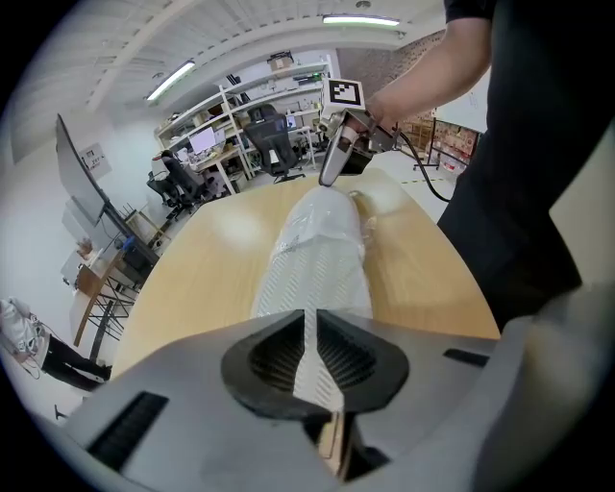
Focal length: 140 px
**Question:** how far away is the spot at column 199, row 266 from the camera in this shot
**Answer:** 23.1cm.

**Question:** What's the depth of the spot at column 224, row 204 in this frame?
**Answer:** 40.4cm.

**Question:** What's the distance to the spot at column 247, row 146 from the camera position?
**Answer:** 251.4cm.

